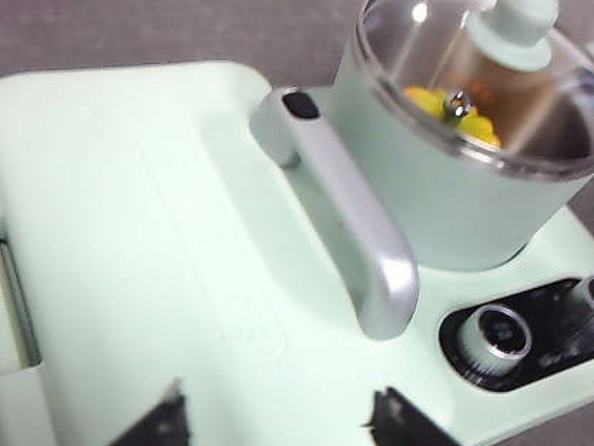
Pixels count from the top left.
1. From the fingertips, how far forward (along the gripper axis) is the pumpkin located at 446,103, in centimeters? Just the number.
26.6
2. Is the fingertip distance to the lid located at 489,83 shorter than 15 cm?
No.
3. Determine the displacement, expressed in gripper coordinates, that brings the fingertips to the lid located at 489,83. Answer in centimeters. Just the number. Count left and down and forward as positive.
[-11.2, -3.5, 26.5]
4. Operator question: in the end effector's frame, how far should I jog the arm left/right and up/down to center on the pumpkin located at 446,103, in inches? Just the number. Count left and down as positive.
[-3.5, -0.9]
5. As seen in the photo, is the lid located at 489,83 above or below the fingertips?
Above.
